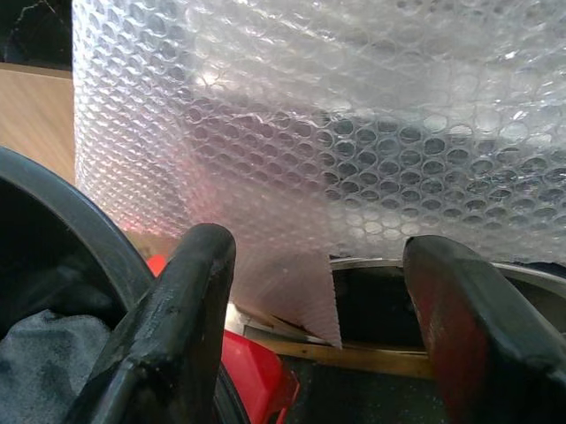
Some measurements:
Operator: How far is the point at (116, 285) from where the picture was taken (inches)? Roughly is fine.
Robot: 5 inches.
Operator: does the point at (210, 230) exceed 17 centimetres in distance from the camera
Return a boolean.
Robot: False
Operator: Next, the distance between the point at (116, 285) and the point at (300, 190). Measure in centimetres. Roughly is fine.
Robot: 9 centimetres.
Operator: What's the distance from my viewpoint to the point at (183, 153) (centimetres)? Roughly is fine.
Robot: 18 centimetres.
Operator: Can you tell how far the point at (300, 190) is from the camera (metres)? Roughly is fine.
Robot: 0.17 metres.
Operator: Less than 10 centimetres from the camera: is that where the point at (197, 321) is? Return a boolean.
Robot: True
